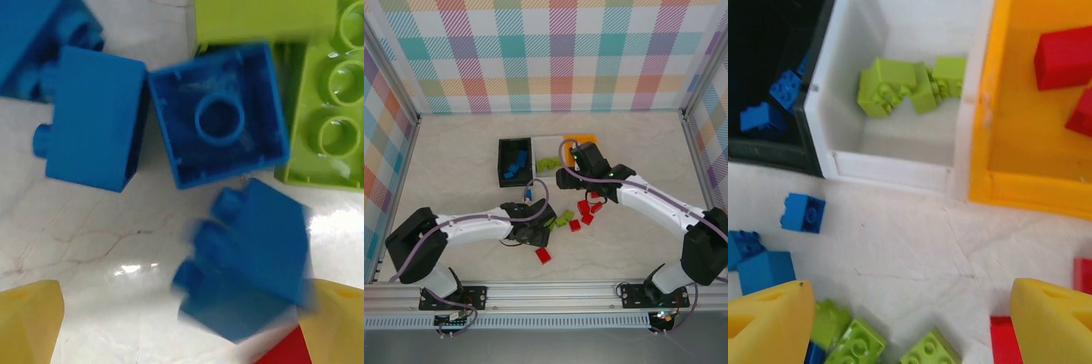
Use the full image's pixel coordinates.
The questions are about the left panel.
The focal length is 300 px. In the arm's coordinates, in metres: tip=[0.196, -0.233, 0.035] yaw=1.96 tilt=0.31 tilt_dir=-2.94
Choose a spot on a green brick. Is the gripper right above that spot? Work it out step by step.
Green brick: at (336, 114)
Going straight down, the gripper lands at: (176, 270)
Gap right in the picture ≈ 0.050 m
Gap up in the picture ≈ 0.055 m
Picture right, in the arm's axes = (cos(yaw), sin(yaw)) = (cos(1.96), sin(1.96)) = (-0.379, 0.925)
Picture up, in the arm's axes = (-sin(yaw), cos(yaw)) = (-0.925, -0.379)
Move = gap right × picture right + gap up × picture up = 0.050 × (-0.379, 0.925) + 0.055 × (-0.925, -0.379) = (-0.070, 0.025) m
New position = tip + move = (0.196, -0.233) + (-0.070, 0.025) = (0.126, -0.208) m
Distance to move = √((-0.070)² + 0.025²) = 0.074 m
Lined up (within 0.02 m)? 0.074 ≥ 0.02, so no
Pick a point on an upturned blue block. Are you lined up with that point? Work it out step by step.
Upturned blue block: at (219, 121)
Going straight down, the gripper lands at: (176, 270)
Gap right in the picture ≈ 0.011 m
Gap up in the picture ≈ 0.053 m
Picture right, in the arm's axes = (cos(yaw), sin(yaw)) = (cos(1.96), sin(1.96)) = (-0.379, 0.925)
Picture up, in the arm's axes = (-sin(yaw), cos(yaw)) = (-0.925, -0.379)
Move = gap right × picture right + gap up × picture up = 0.011 × (-0.379, 0.925) + 0.053 × (-0.925, -0.379) = (-0.053, -0.010) m
New position = tip + move = (0.196, -0.233) + (-0.053, -0.010) = (0.143, -0.243) m
Distance to move = √((-0.053)² + (-0.010)²) = 0.054 m
Lined up (within 0.02 m)? 0.054 ≥ 0.02, so no
